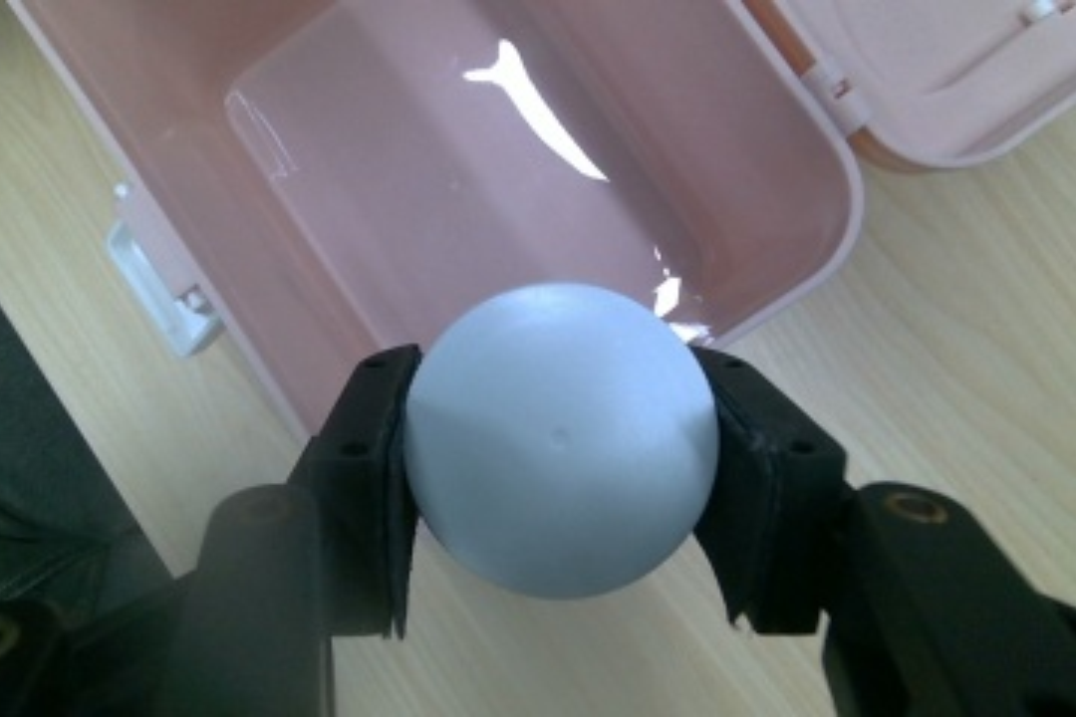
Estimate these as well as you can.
### Wider than 17 millimeters? I mean the white ball. Answer yes or no.
Yes.

### Depth-wise, which is further back, the white ball or the pink box?
The pink box.

